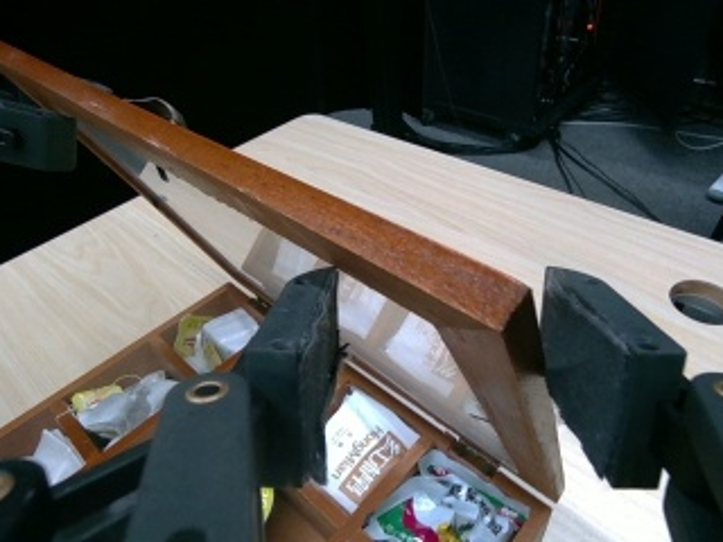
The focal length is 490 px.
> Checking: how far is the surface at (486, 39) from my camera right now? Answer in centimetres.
158.6 cm
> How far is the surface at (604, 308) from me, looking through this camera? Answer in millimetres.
76 mm
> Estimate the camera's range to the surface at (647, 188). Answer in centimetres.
151.0 cm
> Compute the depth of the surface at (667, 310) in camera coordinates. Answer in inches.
14.3 in
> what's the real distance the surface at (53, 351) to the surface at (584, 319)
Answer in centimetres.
43.8 cm
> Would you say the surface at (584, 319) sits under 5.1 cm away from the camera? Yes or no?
no
